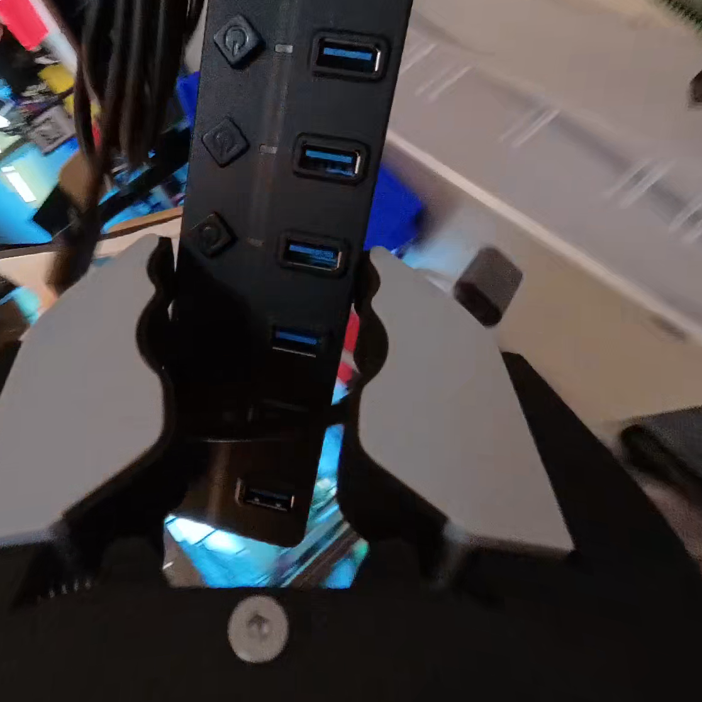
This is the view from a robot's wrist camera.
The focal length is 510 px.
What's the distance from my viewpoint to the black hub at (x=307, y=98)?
approximately 10.4 centimetres
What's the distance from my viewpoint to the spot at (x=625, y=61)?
approximately 21.9 centimetres
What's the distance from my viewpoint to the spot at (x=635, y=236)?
approximately 19.8 centimetres
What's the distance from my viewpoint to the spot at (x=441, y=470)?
approximately 7.6 centimetres
